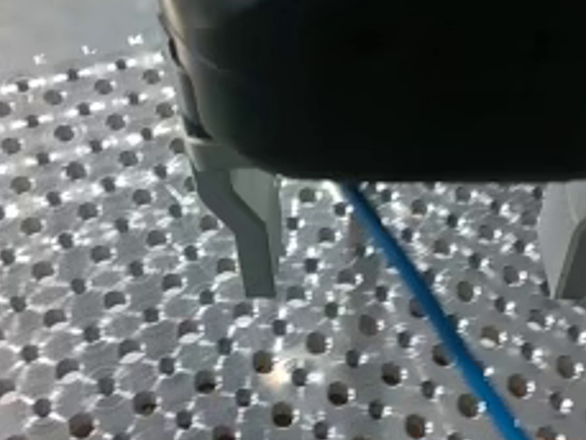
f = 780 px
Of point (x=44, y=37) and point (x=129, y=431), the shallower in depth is point (x=129, y=431).
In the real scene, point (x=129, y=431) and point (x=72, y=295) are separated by 5.5 cm, point to point.
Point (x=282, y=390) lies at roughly 26.2 cm from the camera.
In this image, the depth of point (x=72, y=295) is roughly 28.0 cm.
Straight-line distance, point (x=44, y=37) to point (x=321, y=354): 18.9 cm.
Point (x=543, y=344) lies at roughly 27.4 cm from the camera.
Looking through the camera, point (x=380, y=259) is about 29.1 cm away.
